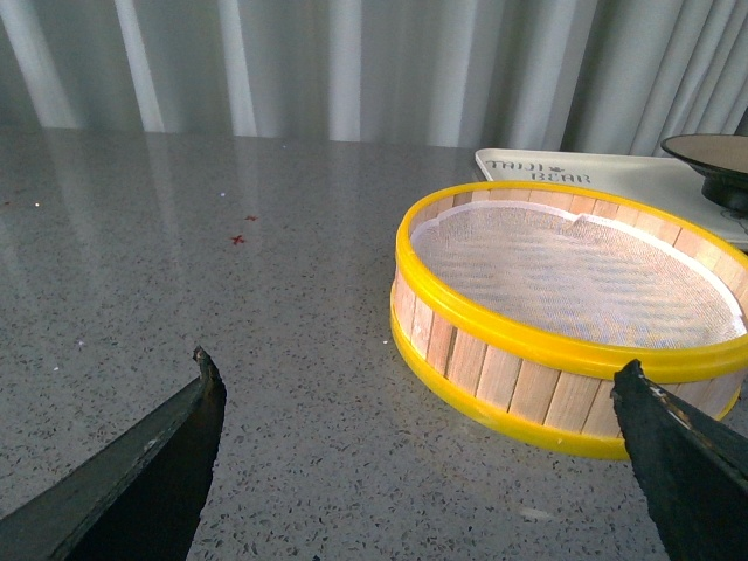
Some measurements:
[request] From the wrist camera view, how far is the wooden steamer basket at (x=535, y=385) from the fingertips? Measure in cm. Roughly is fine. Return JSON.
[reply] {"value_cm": 14}
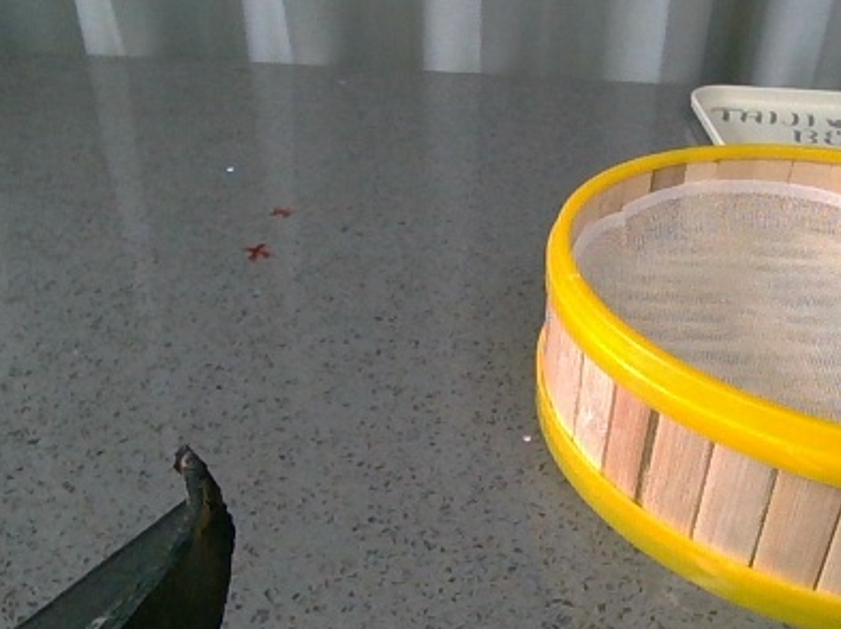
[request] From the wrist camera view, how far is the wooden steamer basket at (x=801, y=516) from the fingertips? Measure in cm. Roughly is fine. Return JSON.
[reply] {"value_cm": 14}
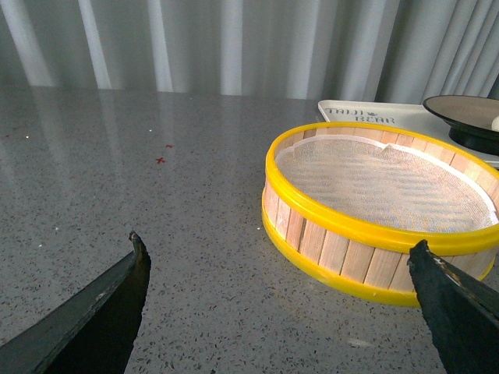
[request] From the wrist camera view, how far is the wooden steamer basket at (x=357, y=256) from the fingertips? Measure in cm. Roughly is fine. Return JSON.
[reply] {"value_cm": 14}
